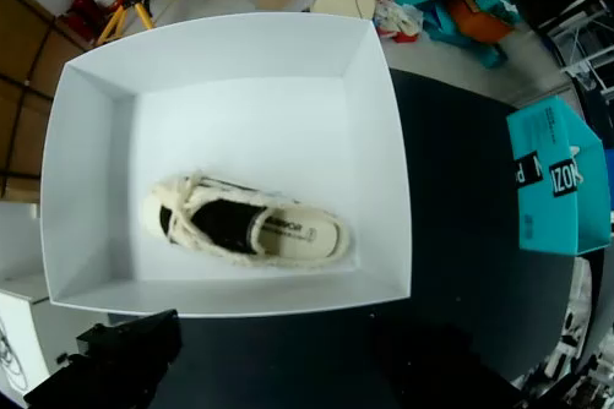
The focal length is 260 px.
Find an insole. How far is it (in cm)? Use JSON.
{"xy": [293, 233], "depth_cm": 31.7}
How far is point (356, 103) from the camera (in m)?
0.305
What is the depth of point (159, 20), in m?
1.042
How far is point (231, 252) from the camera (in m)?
0.262
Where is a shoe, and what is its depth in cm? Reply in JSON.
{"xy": [242, 224], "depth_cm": 27.5}
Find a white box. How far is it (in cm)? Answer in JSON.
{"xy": [271, 102], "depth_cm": 34.0}
